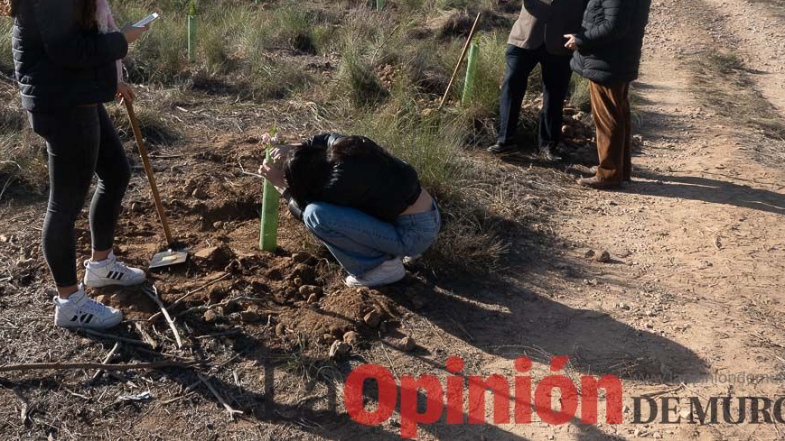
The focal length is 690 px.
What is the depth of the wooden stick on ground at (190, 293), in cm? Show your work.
Edges: (149, 322), (229, 272)
Physical span ~ 43.2 cm
Span in pixels = sqrt((229 - 149)**2 + (322 - 272)**2) = 94 px
Depth = focal length * physical span / span in pixels = 690 * 43.2 / 94 = 317.1 cm
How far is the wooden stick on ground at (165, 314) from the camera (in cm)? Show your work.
Edges: (148, 287), (183, 347)
Physical span ~ 29.8 cm
Span in pixels = sqrt((183 - 148)**2 + (347 - 287)**2) = 69 px
Depth = focal length * physical span / span in pixels = 690 * 29.8 / 69 = 298.0 cm
